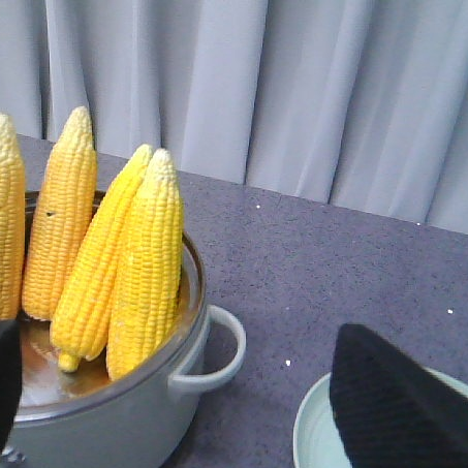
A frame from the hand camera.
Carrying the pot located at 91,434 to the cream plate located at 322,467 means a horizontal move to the right in the frame.
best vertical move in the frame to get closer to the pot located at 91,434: down
